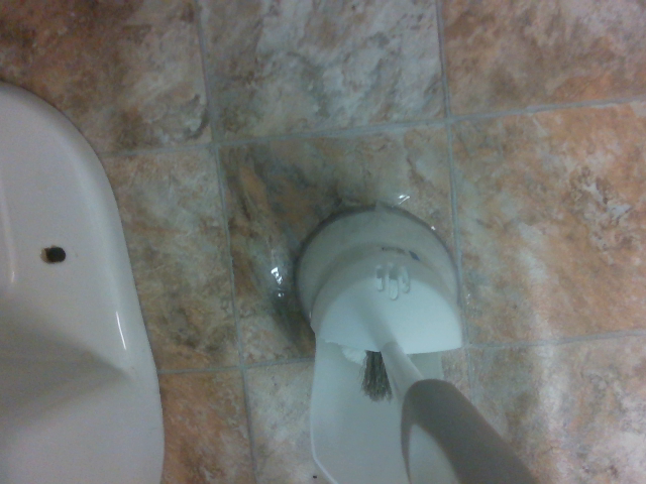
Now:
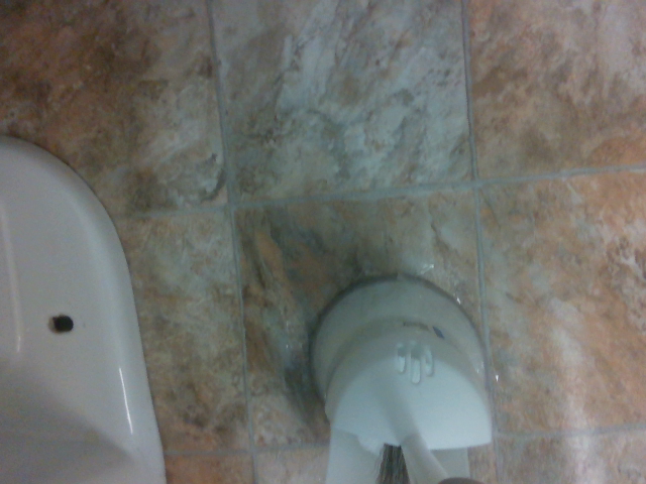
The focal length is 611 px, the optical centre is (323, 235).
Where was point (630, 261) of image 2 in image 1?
[591, 188]
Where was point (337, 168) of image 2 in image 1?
[317, 108]
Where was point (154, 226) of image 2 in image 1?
[141, 162]
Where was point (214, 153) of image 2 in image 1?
[197, 94]
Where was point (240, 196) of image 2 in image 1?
[224, 134]
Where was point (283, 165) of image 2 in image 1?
[265, 102]
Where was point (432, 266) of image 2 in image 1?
[408, 197]
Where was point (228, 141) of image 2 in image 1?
[211, 78]
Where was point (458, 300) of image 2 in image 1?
[433, 228]
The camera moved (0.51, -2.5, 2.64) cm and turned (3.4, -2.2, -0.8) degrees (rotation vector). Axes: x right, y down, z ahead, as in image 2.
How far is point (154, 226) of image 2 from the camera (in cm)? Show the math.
Same point in image 1: (141, 162)
Lens distortion: small
With the camera's turn undone = (141, 162) rotated by (-3.4, 2.2, 0.8) degrees = (168, 197)
Parallax in y = 197 - 226 = -29 px
Pixels from centre = 197 - 235 = -38 px
Depth = (focal length * move down - pixels from centre * move ahead) / parallax = (611 * (-2.5) - (-38) * 2.64) / (-29) = (-1527.5 - (-100.32)) / (-29) = -1427.18 / (-29) = 49.2 cm
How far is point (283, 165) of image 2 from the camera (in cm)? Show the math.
Same point in image 1: (265, 102)
Lens distortion: small
With the camera's turn undone = (265, 102) rotated by (-3.4, 2.2, 0.8) degrees = (291, 139)
Parallax in y = 139 - 165 = -26 px
Pixels from centre = 139 - 235 = -96 px
Depth = (focal length * move down - pixels from centre * move ahead) / parallax = (611 * (-2.5) - (-96) * 2.64) / (-26) = (-1527.5 - (-253.44)) / (-26) = -1274.06 / (-26) = 49.0 cm
